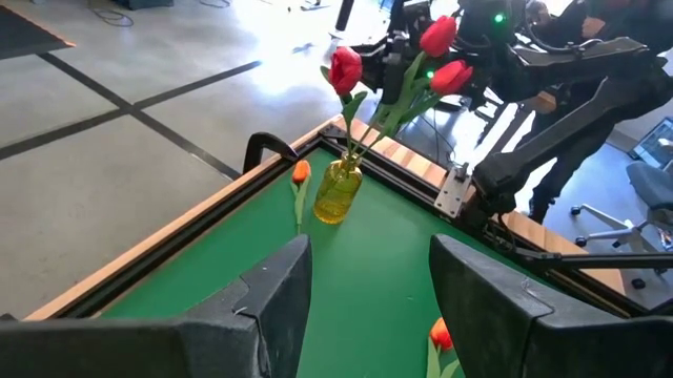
Q1. the fingertips are the origin. camera axes are x right, y down, z forward. where is the yellow vase, in cm?
A1. (-0.6, -3.9, 44.2)

Q2. Give the coordinates of the green leaf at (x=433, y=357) relative to where the fingertips meet when the gripper is closed, in cm, camera axes x right, y down, z forward.
A2. (11.8, 20.7, 35.4)

